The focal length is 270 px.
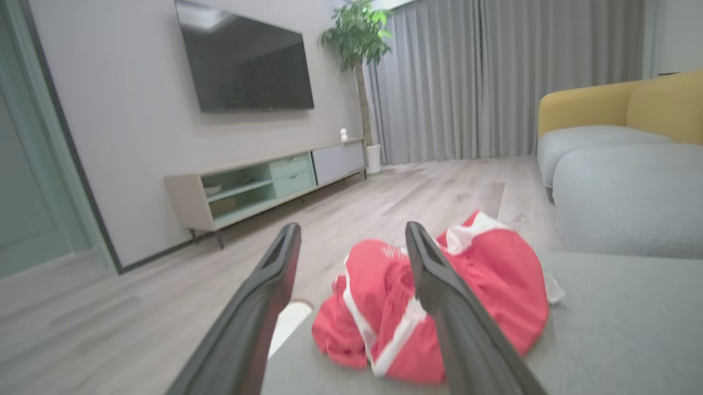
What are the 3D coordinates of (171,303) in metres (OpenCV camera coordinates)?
(-0.820, 0.429, 1.202)

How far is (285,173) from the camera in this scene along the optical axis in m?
2.129

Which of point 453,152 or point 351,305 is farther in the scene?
point 453,152

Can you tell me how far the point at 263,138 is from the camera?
7.732ft

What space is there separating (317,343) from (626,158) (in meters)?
1.243

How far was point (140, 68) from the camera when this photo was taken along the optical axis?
1.582 metres

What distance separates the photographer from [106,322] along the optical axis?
3.671ft

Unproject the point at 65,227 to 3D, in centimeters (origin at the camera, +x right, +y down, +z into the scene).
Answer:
(-234.9, 14.8, 209.0)

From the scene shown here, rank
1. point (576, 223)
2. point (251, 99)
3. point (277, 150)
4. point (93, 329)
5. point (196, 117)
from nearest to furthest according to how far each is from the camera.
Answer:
point (576, 223), point (93, 329), point (196, 117), point (251, 99), point (277, 150)

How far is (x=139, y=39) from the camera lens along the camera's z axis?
1.561 metres

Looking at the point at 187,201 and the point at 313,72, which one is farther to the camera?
the point at 313,72

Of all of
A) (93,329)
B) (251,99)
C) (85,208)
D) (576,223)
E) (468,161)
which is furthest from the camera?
(468,161)

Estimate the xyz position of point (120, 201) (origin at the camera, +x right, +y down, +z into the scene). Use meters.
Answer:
(-1.378, -0.050, 1.555)

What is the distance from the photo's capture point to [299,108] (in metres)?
2.571

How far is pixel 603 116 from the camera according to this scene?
2062 mm

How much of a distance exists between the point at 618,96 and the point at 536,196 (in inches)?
46.63

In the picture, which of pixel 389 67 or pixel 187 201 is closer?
pixel 187 201

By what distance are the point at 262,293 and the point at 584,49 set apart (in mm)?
3928

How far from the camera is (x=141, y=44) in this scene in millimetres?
1575

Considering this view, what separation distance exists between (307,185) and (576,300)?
7.103ft

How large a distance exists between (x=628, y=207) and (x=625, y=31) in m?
3.273

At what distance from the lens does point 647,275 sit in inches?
12.48

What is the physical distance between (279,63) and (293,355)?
255.9 cm
